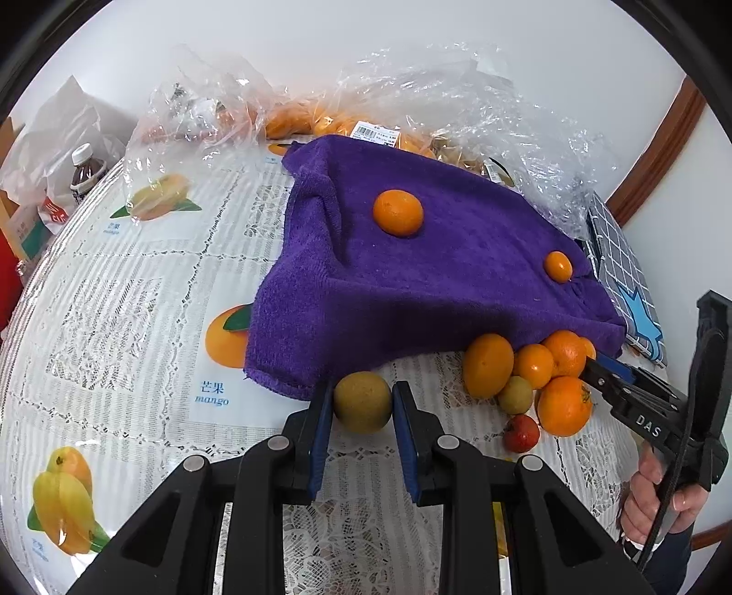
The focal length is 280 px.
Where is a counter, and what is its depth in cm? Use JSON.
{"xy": [137, 293], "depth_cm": 13.4}
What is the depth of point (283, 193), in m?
0.22
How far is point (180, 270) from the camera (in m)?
0.15
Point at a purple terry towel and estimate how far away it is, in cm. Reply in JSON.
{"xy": [439, 269], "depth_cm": 21.0}
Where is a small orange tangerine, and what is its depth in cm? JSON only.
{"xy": [396, 211], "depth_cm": 19.9}
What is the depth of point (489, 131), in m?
0.31
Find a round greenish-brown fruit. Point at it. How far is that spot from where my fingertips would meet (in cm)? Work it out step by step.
Where the fingertips would meet: pixel (360, 391), depth ≈ 13.1 cm
Round greenish-brown fruit: pixel (362, 402), depth ≈ 11.1 cm
Forward = object depth - fingertip depth = 11.1 - 13.1 = -2.0 cm
Right of the fingertips ≈ 0.1 cm
Down from the fingertips ≈ 0.0 cm
Distance = sqrt(forward^2 + right^2 + down^2) = sqrt((-2.0)^2 + 0.1^2 + 0.0^2) = 2.0 cm
